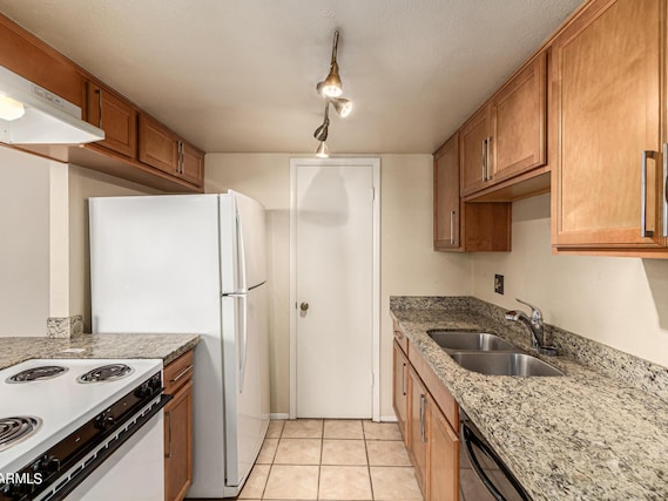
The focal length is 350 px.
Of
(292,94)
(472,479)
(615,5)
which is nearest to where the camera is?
(615,5)

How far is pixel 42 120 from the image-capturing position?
1.34 metres

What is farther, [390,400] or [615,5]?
[390,400]

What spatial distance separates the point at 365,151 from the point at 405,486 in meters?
2.41

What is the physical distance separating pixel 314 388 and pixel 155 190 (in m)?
2.08

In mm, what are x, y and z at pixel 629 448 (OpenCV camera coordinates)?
(737, 494, 880)

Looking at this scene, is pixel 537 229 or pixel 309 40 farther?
pixel 537 229

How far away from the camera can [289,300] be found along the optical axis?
3012 mm

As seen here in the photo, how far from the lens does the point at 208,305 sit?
203 centimetres

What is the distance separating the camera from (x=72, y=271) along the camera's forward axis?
196 cm

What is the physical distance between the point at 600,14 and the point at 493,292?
186 cm

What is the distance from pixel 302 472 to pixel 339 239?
1.71 metres

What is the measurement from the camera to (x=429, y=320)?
2.55 m

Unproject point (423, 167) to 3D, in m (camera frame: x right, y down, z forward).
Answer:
(0.76, -0.71, 3.02)

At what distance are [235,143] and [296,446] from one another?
2316mm

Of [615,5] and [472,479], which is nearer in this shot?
[615,5]

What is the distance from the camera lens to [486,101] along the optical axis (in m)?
1.90

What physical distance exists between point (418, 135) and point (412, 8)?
1.38 meters

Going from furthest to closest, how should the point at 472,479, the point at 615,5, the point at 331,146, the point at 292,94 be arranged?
the point at 331,146 → the point at 292,94 → the point at 472,479 → the point at 615,5

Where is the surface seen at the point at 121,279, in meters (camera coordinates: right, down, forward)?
(-1.21, 0.17, 2.03)

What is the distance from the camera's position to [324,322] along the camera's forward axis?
9.95 ft

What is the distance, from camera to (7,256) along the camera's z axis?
2.55m

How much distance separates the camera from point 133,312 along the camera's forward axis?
2041mm
